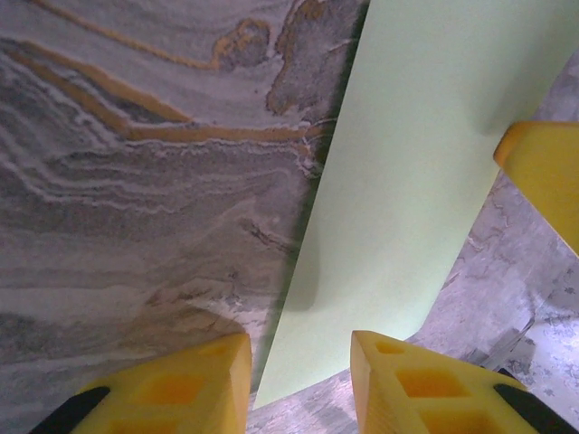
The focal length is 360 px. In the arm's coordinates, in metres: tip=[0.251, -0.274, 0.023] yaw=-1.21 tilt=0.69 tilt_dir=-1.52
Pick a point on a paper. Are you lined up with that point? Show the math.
Paper: at (447, 71)
Going straight down, the gripper lands at: (278, 328)
Offset right in the image ≈ 0.050 m
Offset up in the image ≈ 0.060 m
Image right, in the arm's axes = (cos(yaw), sin(yaw)) = (cos(-1.21), sin(-1.21)) = (0.353, -0.936)
Image up, in the arm's axes = (-sin(yaw), cos(yaw)) = (0.936, 0.353)
Move = offset right × image right + offset up × image up = 0.050 × (0.353, -0.936) + 0.060 × (0.936, 0.353) = (0.074, -0.026) m
Target = tip + move = (0.251, -0.274) + (0.074, -0.026) = (0.325, -0.300) m
Distance to move = √(0.074² + (-0.026)²) = 0.078 m
Lined up (within 0.02 m)? 0.078 ≥ 0.02, so no
